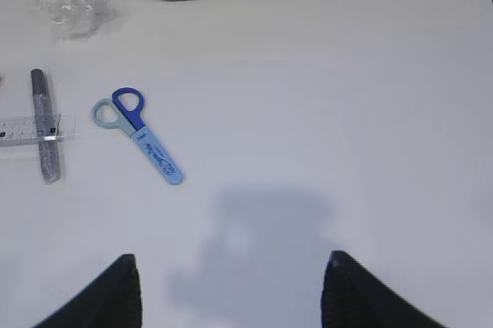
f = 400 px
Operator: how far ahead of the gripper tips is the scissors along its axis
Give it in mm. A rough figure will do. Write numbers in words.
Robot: two hundred eighty-three millimetres
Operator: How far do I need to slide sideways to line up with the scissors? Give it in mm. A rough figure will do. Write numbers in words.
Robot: left: ninety-two millimetres
